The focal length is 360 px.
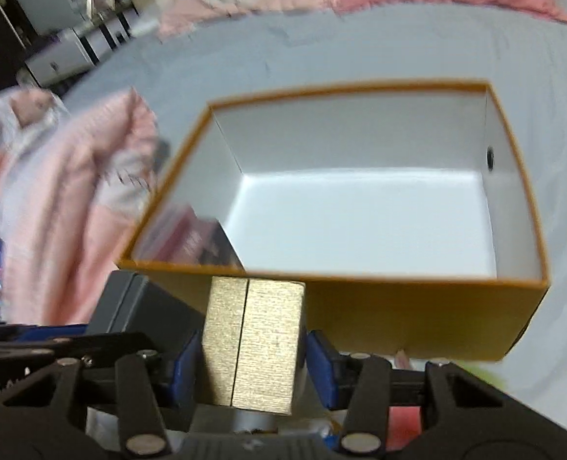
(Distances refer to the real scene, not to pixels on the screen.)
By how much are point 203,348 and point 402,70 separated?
1.943ft

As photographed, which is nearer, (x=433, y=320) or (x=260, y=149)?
(x=433, y=320)

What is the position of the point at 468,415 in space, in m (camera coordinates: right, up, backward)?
(0.036, -0.035, -0.057)

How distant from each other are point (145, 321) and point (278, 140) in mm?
291

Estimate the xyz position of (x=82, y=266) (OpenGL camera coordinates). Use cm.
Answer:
(-23.8, -4.2, -38.7)

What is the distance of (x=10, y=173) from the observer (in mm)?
377

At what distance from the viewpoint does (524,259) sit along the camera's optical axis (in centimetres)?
21.1

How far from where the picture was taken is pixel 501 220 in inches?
11.16

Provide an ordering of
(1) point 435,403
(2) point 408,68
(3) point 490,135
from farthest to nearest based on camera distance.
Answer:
(2) point 408,68, (3) point 490,135, (1) point 435,403

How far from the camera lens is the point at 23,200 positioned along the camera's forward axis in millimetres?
346

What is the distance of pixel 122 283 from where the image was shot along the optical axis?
165mm

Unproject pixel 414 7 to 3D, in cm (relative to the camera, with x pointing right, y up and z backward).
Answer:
(34.5, 57.4, -77.6)

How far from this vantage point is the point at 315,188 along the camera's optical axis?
1.393 feet

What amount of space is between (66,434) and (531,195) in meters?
0.26

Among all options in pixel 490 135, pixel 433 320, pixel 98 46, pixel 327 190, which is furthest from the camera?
pixel 98 46

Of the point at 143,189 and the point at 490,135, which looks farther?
the point at 143,189

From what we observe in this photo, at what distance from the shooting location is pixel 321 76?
2.001ft

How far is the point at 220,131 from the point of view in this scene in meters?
0.41

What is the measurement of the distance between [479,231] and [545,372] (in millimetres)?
152

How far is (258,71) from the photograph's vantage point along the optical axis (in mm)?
689

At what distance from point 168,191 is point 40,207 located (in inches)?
6.51

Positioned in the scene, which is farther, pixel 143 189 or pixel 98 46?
pixel 98 46

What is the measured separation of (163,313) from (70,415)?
119mm
